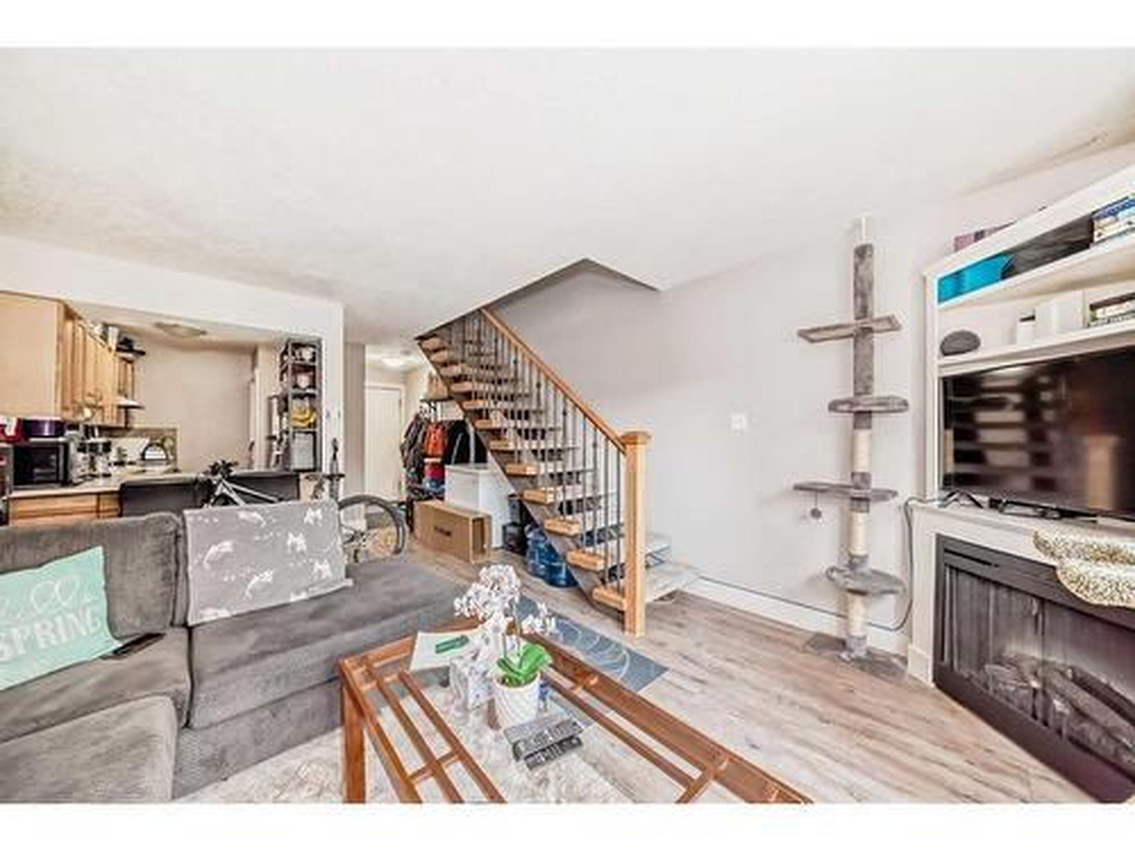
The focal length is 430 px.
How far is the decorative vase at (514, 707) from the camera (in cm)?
113.9
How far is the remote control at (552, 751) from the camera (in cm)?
105.3
